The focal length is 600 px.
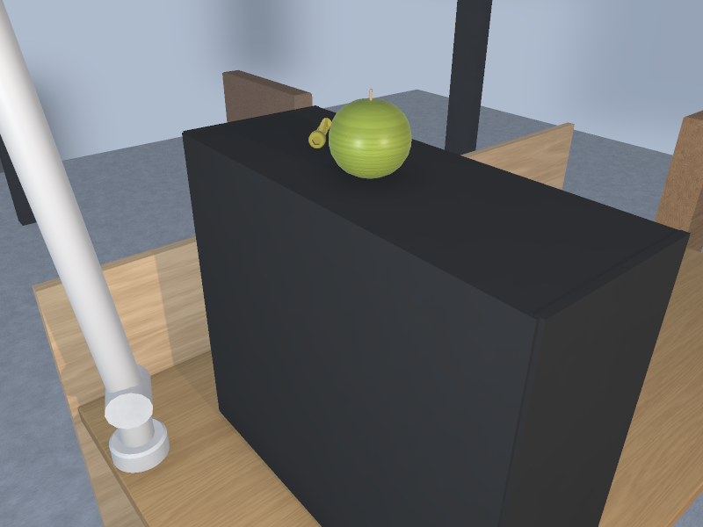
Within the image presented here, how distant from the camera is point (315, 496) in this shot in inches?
29.00

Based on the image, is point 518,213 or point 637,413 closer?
point 518,213

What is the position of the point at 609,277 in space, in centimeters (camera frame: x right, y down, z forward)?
(18.2, 1.0, 42.2)

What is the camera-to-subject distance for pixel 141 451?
2.663ft

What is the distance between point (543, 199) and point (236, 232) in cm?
33.6

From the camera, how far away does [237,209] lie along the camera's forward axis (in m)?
0.661

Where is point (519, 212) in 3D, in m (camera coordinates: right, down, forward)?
(0.146, -0.045, 0.520)

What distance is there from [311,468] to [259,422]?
122 millimetres

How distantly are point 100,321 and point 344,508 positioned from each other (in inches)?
14.26

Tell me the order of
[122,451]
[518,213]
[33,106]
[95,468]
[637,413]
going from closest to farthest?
[518,213] < [33,106] < [122,451] < [637,413] < [95,468]

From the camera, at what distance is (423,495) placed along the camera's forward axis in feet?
1.777

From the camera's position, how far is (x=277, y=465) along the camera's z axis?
808mm

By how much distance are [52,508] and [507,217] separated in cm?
187.3

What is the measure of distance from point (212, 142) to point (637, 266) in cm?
46.5

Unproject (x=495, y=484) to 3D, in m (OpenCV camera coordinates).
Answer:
(0.110, 0.169, 0.457)

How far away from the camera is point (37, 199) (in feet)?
2.062

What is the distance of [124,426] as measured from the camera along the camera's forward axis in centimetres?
78.5

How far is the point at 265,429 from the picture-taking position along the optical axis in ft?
2.625

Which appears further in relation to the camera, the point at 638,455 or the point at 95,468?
the point at 95,468

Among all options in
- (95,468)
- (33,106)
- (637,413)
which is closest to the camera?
(33,106)

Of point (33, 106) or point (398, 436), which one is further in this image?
point (33, 106)

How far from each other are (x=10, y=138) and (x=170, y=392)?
1.651 ft

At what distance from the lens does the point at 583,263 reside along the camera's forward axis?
0.440 meters
